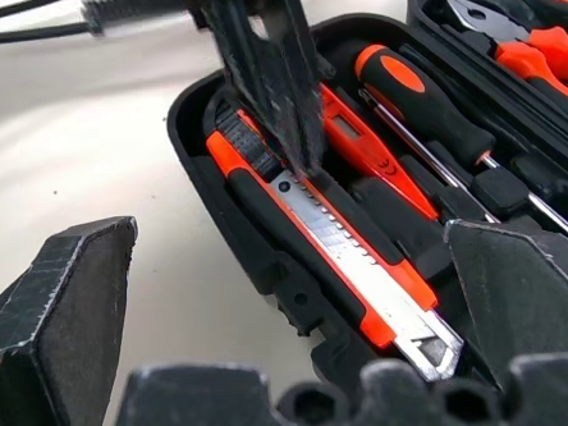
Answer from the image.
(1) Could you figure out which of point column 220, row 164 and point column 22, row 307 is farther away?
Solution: point column 220, row 164
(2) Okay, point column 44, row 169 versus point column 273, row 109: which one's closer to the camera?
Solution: point column 273, row 109
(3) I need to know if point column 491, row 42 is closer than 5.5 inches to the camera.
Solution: nope
